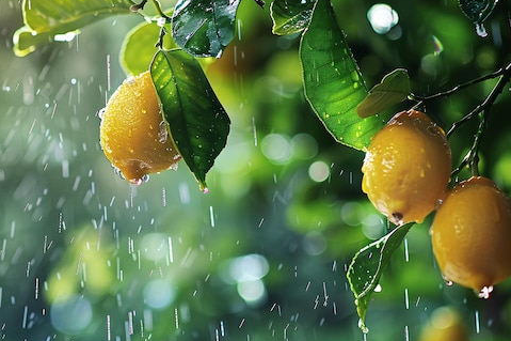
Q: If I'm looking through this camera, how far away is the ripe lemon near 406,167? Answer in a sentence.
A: The ripe lemon near 406,167 sits about 78.5 cm away.
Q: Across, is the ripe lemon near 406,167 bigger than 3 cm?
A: Yes
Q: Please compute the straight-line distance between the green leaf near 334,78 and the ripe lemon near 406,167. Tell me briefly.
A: Somewhere around 7.3 cm.
